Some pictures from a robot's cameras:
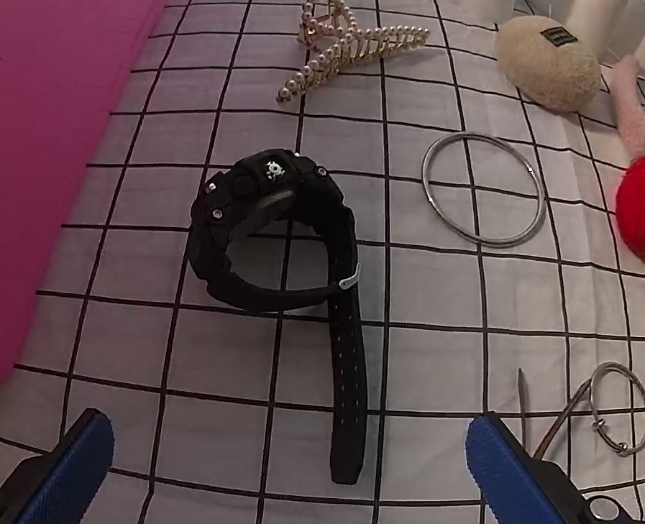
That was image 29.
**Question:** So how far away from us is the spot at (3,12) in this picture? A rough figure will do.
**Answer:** About 0.11 metres

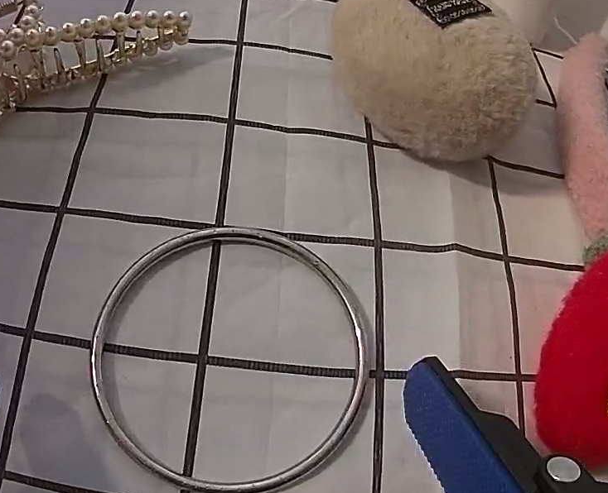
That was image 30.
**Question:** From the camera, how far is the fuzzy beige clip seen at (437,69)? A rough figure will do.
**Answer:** About 0.14 metres

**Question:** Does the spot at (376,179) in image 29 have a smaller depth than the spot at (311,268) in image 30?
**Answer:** Nope

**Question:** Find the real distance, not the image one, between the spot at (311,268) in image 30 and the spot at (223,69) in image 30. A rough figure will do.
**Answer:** About 0.08 metres

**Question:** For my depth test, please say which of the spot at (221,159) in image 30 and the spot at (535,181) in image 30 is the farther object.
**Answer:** The spot at (535,181) in image 30

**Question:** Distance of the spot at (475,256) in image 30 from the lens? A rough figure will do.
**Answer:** About 0.16 metres

